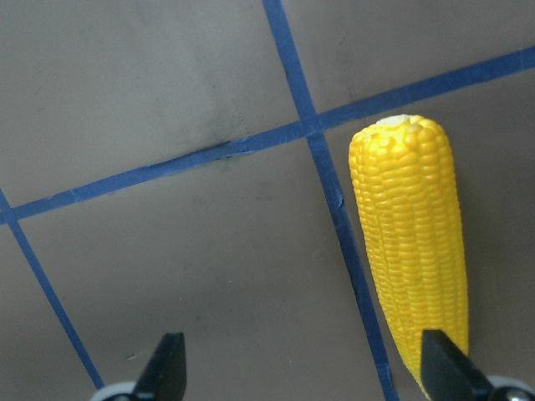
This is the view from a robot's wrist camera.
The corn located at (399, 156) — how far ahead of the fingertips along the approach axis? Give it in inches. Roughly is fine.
About 1 in
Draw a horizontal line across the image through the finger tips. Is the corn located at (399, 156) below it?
No
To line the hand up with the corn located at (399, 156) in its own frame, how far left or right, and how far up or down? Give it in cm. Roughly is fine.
Right: 5 cm / up: 8 cm
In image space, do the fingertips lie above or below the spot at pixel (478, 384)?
Above
